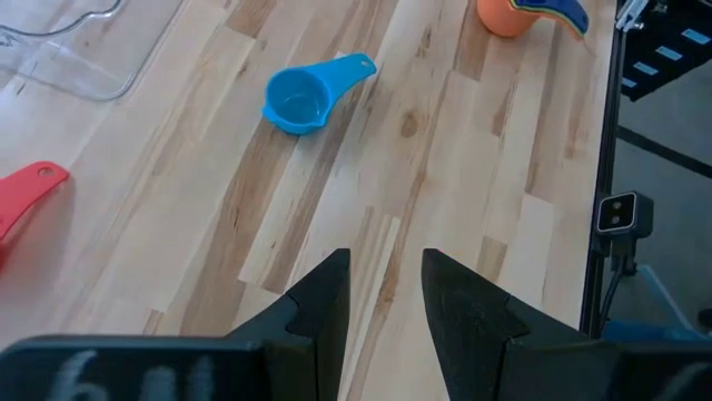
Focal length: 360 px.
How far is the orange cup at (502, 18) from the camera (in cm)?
44.4
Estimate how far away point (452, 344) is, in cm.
8.2
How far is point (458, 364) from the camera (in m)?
0.08
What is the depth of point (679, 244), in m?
1.51
